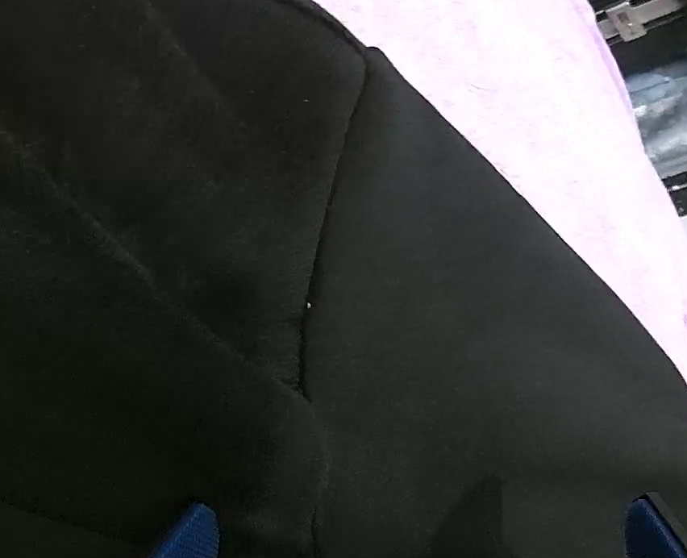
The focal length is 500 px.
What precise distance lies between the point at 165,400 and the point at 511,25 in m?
0.321

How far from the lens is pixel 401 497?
0.418 feet

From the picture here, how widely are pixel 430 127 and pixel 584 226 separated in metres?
0.126

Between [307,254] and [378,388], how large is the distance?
42 mm

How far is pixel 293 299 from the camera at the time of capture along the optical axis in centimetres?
13.5

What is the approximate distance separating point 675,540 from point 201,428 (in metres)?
0.105

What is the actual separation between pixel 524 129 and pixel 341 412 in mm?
196

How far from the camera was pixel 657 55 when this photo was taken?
0.660 metres

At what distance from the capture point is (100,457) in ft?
0.307

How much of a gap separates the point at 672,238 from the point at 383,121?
29.7 cm

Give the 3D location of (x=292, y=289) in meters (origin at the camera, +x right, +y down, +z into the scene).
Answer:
(-0.014, 0.003, 0.135)

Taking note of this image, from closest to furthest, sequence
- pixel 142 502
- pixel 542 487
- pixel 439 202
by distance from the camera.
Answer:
1. pixel 142 502
2. pixel 542 487
3. pixel 439 202

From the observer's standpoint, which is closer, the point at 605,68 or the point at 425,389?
the point at 425,389

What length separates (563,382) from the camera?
15.5 centimetres

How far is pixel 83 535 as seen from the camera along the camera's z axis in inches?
3.39

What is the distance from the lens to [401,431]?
0.440 ft

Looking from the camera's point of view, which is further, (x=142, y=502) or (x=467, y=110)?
(x=467, y=110)

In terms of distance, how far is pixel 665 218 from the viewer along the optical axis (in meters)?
0.341

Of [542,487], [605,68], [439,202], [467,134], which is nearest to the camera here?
[542,487]

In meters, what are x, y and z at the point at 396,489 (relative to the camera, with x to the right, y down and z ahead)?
(0.014, 0.058, 0.128)

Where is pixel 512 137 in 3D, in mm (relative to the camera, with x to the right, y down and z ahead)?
(84, -76, 240)

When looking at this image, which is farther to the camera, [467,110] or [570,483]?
[467,110]

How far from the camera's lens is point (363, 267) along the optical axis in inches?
5.71
